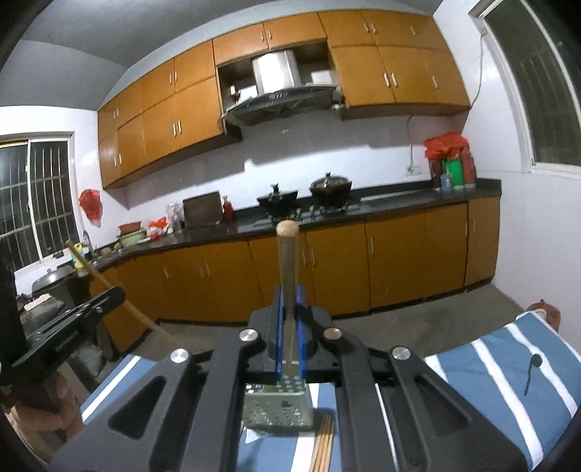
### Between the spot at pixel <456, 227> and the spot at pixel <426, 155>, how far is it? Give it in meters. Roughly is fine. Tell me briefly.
roughly 0.7m

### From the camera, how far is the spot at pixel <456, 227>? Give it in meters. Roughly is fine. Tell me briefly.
1.2m from the camera.

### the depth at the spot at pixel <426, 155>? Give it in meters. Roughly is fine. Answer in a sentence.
I'd estimate 1.5m.

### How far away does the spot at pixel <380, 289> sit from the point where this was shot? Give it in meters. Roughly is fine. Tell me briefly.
Approximately 1.4m.

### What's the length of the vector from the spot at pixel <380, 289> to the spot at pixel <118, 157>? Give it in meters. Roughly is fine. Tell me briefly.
Around 2.6m, point to point.

